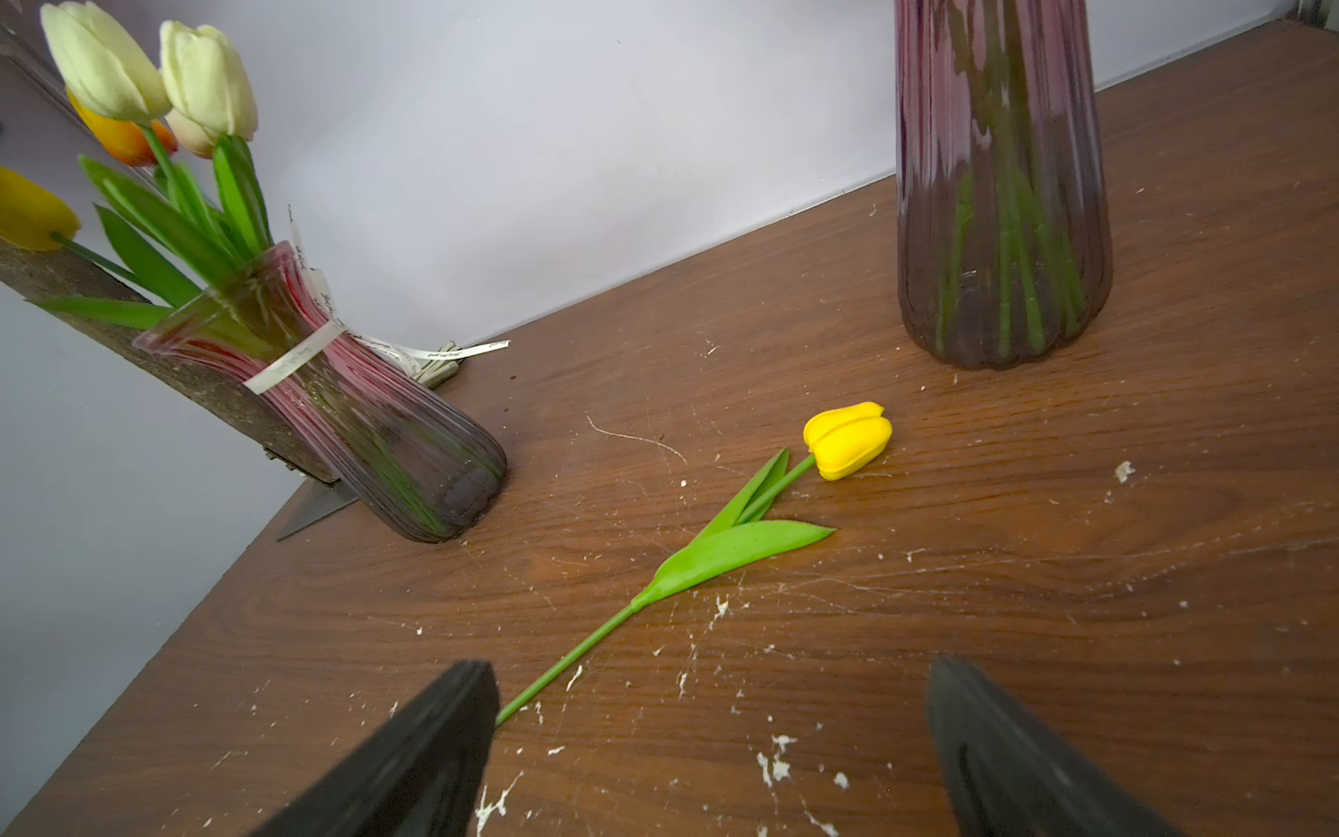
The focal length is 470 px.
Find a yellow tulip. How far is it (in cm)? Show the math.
Pixel: (848, 434)
Edge pixels: (812, 454), (886, 419)
Apparent size = √((886 - 812)² + (454 - 419)²) = 82 px
Actual size ≈ 4.2 cm
Distance = focal length · actual size / apparent size = 470 · 4.2 / 82 = 24.1 cm
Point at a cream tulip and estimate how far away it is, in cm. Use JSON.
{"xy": [206, 82], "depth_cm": 25.3}
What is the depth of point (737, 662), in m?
0.222
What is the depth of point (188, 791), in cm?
34.7
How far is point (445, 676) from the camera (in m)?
0.087
